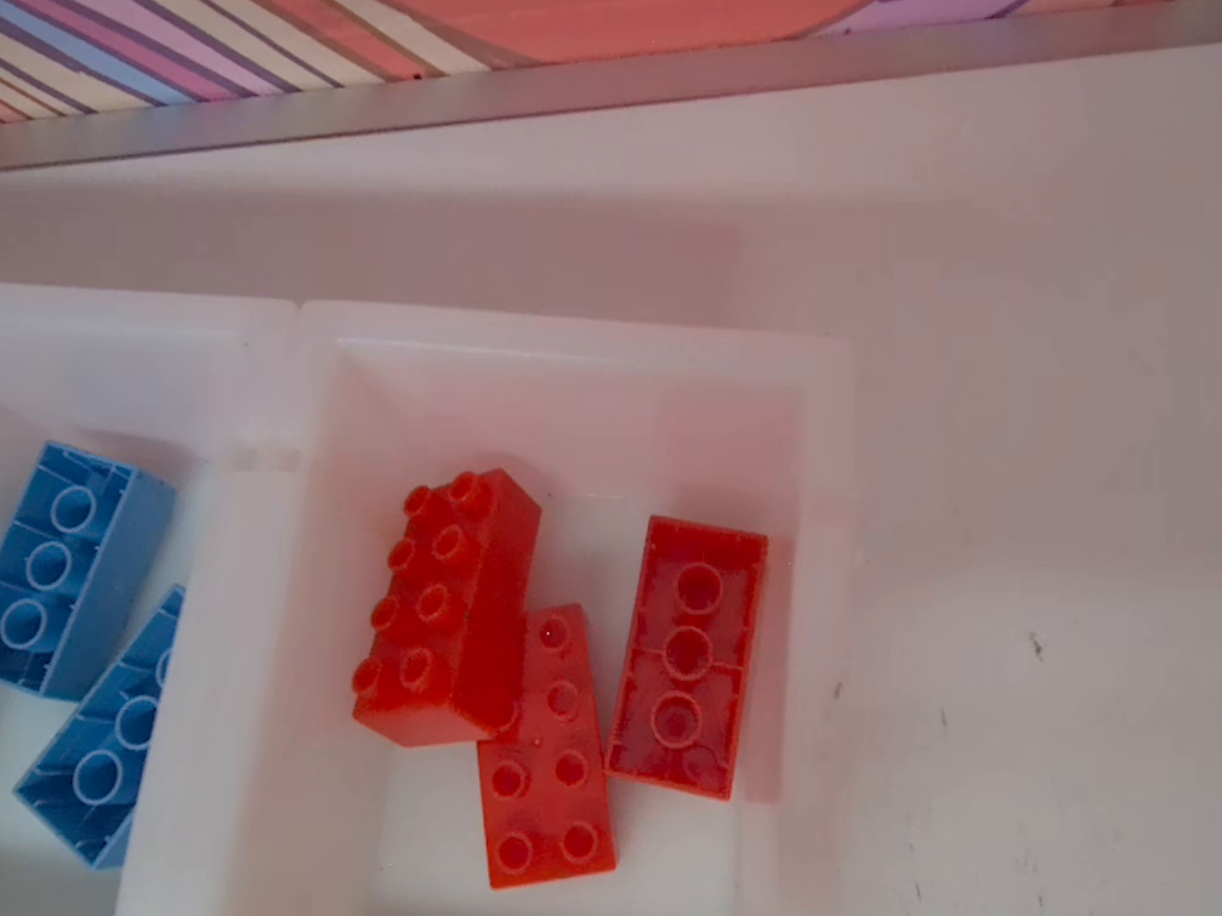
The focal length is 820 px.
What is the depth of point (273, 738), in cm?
16.3
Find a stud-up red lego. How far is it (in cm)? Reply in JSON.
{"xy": [438, 678], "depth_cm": 18.8}
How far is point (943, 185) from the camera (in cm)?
26.7
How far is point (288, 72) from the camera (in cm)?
31.4
